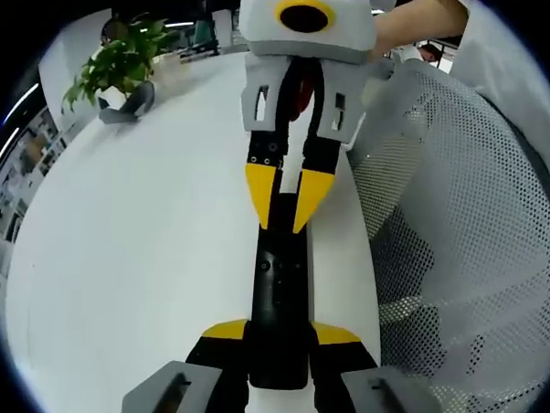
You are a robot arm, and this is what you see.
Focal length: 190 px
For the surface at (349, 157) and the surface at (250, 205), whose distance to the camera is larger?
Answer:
surface at (349, 157)
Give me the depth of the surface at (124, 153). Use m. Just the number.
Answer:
0.272
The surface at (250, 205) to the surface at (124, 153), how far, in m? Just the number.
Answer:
0.293
